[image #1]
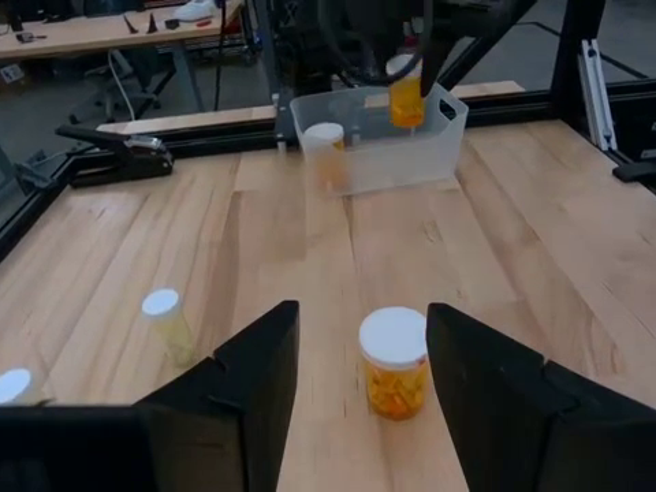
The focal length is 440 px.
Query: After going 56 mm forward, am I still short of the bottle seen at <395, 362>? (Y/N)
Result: Y
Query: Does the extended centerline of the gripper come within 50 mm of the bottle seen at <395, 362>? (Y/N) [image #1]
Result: N
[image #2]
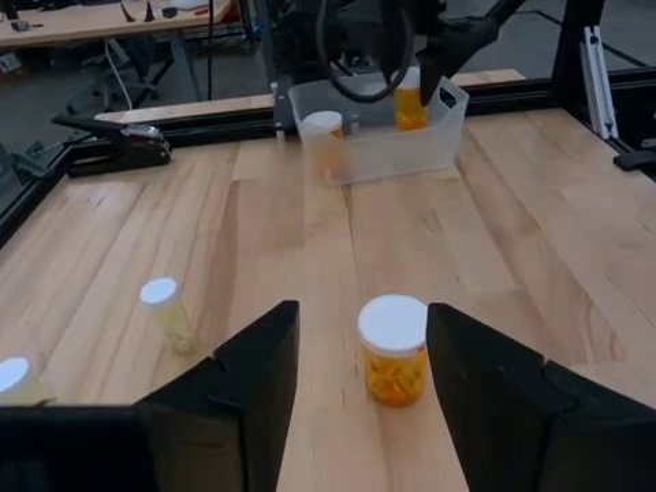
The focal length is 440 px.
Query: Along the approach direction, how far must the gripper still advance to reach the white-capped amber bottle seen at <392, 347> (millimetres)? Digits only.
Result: 123
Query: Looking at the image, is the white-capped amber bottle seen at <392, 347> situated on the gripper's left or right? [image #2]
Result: right
